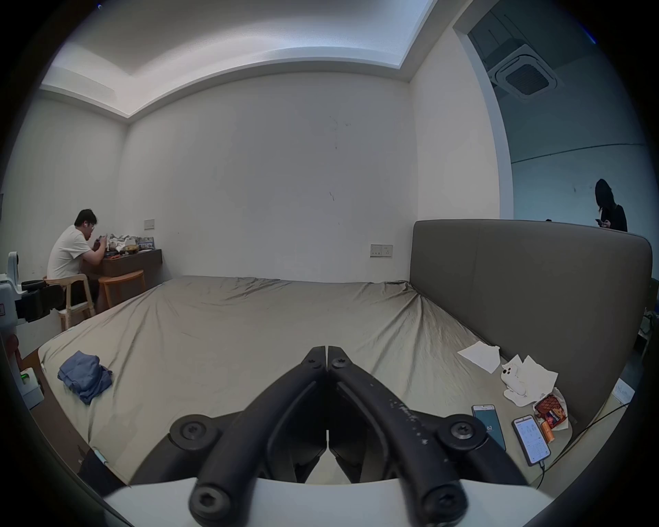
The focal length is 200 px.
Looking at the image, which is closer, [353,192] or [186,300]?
[186,300]

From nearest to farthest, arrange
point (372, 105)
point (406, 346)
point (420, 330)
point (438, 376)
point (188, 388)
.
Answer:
point (188, 388) < point (438, 376) < point (406, 346) < point (420, 330) < point (372, 105)

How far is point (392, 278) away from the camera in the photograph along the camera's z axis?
150.2 centimetres

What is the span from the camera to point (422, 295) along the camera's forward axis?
121.9 centimetres

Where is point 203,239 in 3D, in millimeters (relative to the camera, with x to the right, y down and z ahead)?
(-1059, -205, 1410)

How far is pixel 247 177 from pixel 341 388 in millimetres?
1591

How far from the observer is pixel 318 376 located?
78 mm

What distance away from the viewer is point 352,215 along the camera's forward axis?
1.410m

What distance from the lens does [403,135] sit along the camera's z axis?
128.4 centimetres

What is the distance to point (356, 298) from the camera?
1.157m

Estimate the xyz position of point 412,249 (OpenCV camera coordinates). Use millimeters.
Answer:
(644, -113, 1430)

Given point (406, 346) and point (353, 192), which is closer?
point (406, 346)

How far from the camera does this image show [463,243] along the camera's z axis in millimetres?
793

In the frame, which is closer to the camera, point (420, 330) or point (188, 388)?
point (188, 388)

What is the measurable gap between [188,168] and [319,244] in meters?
1.356

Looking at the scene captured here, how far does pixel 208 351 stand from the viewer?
557 mm

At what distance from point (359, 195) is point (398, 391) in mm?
1276

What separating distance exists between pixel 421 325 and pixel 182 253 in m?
1.889

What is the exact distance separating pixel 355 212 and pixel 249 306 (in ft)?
3.179

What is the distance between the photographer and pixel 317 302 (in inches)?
42.97

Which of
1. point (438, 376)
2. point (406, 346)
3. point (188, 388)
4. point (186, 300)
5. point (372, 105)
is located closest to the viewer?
point (188, 388)

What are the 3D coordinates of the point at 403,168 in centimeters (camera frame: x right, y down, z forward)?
(57.8, -74.6, 134.2)

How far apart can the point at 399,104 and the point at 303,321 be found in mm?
1813
